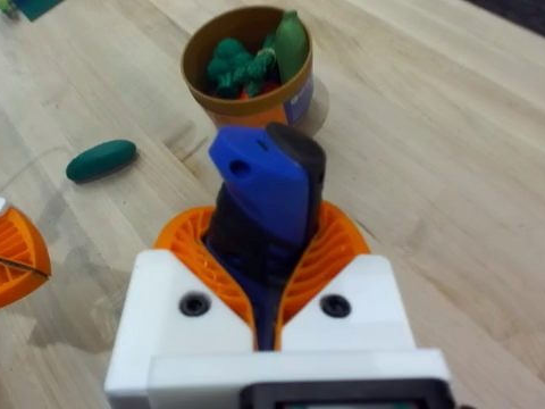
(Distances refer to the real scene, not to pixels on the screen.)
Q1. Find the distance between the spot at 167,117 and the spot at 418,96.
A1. Estimated: 32.2 cm.

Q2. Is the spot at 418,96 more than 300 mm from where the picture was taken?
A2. Yep.

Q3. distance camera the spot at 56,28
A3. I'd say 69.6 cm.

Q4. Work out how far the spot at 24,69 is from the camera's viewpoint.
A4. The depth is 65.7 cm.

